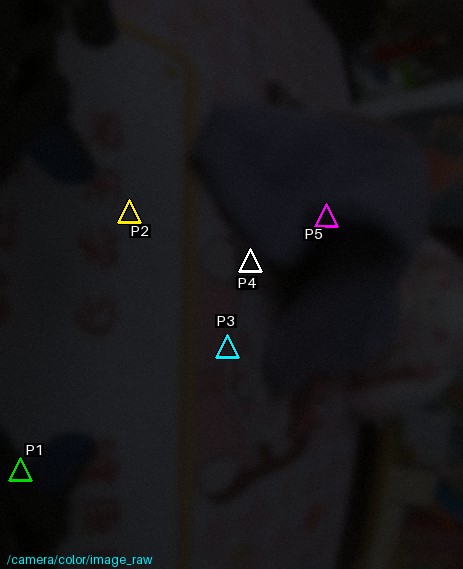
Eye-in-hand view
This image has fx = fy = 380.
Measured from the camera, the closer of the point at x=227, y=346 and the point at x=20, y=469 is the point at x=20, y=469.
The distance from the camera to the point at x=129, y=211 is 224 millimetres.
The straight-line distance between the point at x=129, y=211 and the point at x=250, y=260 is 110 millimetres.
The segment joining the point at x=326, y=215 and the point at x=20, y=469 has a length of 224 millimetres.
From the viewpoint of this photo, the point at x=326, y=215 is 243 millimetres away.
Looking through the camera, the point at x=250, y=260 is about 300 millimetres away.
